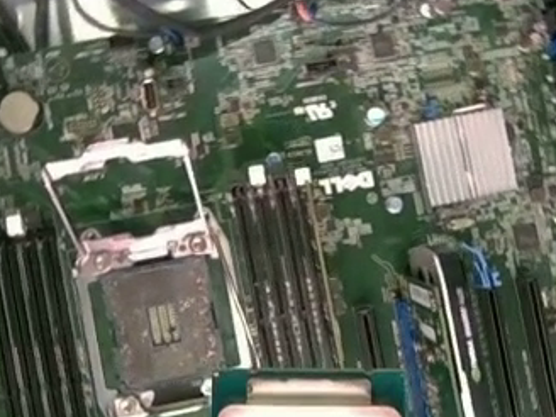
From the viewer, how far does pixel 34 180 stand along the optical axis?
32.6 cm

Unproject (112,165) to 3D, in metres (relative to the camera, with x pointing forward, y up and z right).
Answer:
(0.327, 0.021, -0.081)

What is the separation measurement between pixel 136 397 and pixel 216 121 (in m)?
0.14

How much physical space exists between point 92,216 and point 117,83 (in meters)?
0.07

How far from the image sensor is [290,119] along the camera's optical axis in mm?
331

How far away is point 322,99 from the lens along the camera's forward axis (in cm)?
33.1

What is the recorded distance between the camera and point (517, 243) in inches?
13.12

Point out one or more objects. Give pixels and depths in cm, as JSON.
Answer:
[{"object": "silver heatsink", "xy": [463, 155], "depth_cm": 32.6}, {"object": "green motherboard", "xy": [375, 104], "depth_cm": 33.0}]

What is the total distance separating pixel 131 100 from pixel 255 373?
8.04 inches

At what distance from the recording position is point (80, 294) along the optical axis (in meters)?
0.33

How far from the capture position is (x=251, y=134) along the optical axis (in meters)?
0.33

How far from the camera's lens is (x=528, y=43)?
331 mm

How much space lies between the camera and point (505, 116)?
0.33 metres

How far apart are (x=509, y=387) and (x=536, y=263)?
0.202 ft

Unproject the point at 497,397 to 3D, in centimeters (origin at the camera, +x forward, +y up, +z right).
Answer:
(32.9, -9.1, 10.6)
